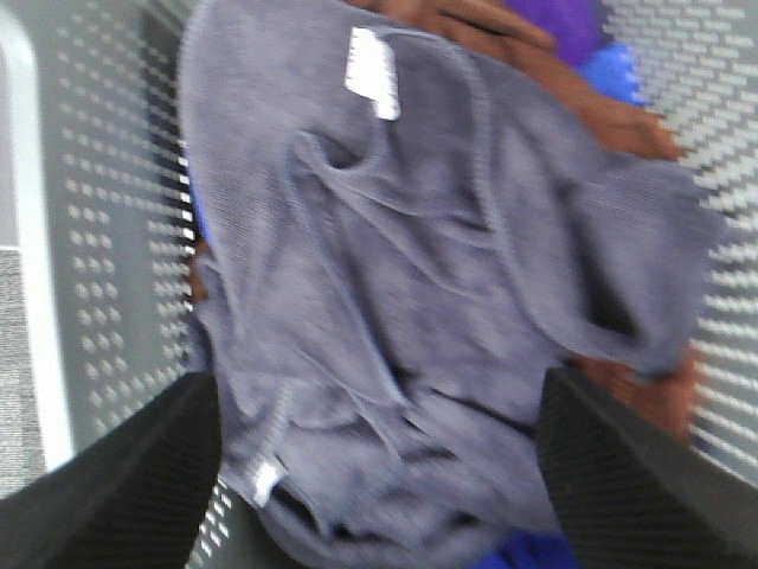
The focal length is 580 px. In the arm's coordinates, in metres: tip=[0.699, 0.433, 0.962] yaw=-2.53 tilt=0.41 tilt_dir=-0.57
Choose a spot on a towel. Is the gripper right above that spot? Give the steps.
Towel: at (403, 273)
Where the gripper would land: (422, 331)
Error right in the picture: about -0.010 m
Error up in the picture: about 0.027 m
Picture right, in the arm's axes = (cos(yaw), sin(yaw)) = (cos(-2.53), sin(-2.53)) = (-0.819, -0.574)
Picture up, in the arm's axes = (-sin(yaw), cos(yaw)) = (0.574, -0.819)
Move = error right * picture right + error up * picture up = -0.010 * (-0.819, -0.574) + 0.027 * (0.574, -0.819) = (0.024, -0.016) m
Goal = tip + move = (0.699, 0.433) + (0.024, -0.016) = (0.723, 0.417) m
Length of the move = sqrt(0.024^2 + (-0.016)^2) = 0.029 m
Lined up (within 0.02 m)? 0.029 >= 0.02, so no
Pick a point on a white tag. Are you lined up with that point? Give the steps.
White tag: at (370, 71)
Where the gripper would land: (422, 331)
Error right in the picture: about -0.021 m
Error up in the picture: about 0.110 m
Picture right, in the arm's axes = (cos(yaw), sin(yaw)) = (cos(-2.53), sin(-2.53)) = (-0.819, -0.574)
Picture up, in the arm's axes = (-sin(yaw), cos(yaw)) = (0.574, -0.819)
Move = error right * picture right + error up * picture up = -0.021 * (-0.819, -0.574) + 0.110 * (0.574, -0.819) = (0.080, -0.078) m
Goal = tip + move = (0.699, 0.433) + (0.080, -0.078) = (0.779, 0.355) m
Length of the move = sqrt(0.080^2 + (-0.078)^2) = 0.112 m
Lined up (within 0.02 m)? 0.112 >= 0.02, so no
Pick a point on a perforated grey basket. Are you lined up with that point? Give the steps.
Perforated grey basket: at (108, 237)
Where the gripper would land: (422, 331)
Error right in the picture: about -0.133 m
Error up in the picture: about 0.041 m
Picture right, in the arm's axes = (cos(yaw), sin(yaw)) = (cos(-2.53), sin(-2.53)) = (-0.819, -0.574)
Picture up, in the arm's axes = (-sin(yaw), cos(yaw)) = (0.574, -0.819)
Move = error right * picture right + error up * picture up = -0.133 * (-0.819, -0.574) + 0.041 * (0.574, -0.819) = (0.132, 0.043) m
Goal = tip + move = (0.699, 0.433) + (0.132, 0.043) = (0.831, 0.476) m
Length of the move = sqrt(0.132^2 + 0.043^2) = 0.139 m
Lined up (within 0.02 m)? 0.139 >= 0.02, so no
